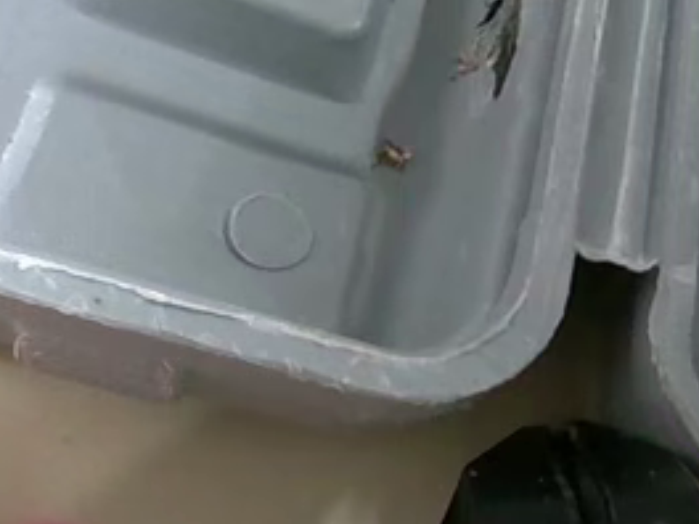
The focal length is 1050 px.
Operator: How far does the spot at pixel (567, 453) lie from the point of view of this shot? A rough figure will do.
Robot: I'd say 3 in.
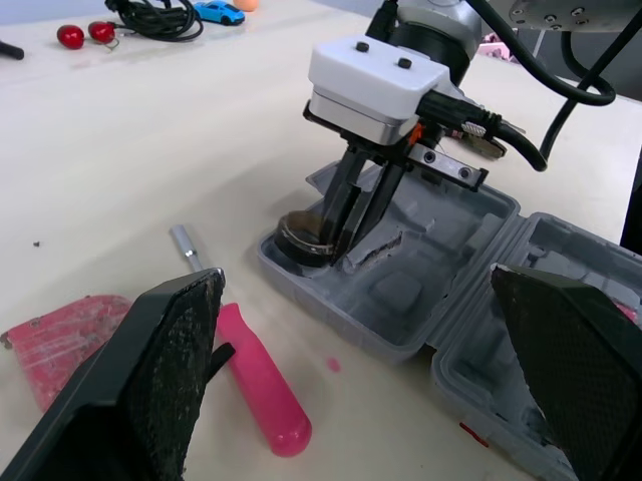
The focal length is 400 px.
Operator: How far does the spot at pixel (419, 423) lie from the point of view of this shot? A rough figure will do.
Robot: I'd say 7 in.
